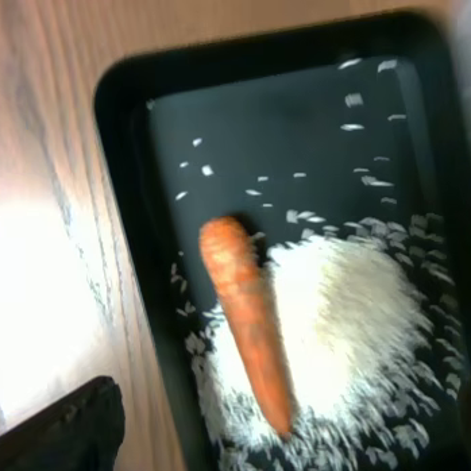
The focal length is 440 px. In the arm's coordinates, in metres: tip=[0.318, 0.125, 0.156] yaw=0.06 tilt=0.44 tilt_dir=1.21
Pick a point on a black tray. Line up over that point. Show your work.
Black tray: at (244, 93)
Where the gripper would land: (236, 293)
Error right in the picture: about 0.006 m
Error up in the picture: about 0.112 m
Picture right, in the arm's axes = (cos(yaw), sin(yaw)) = (cos(0.06), sin(0.06)) = (0.998, 0.060)
Picture up, in the arm's axes = (-sin(yaw), cos(yaw)) = (-0.060, 0.998)
Move = error right * picture right + error up * picture up = 0.006 * (0.998, 0.060) + 0.112 * (-0.060, 0.998) = (-0.001, 0.112) m
New position = tip + move = (0.318, 0.125) + (-0.001, 0.112) = (0.317, 0.237) m
Distance to move = sqrt((-0.001)^2 + 0.112^2) = 0.112 m
Lined up before the move (within 0.02 m)? 0.112 >= 0.02, so no
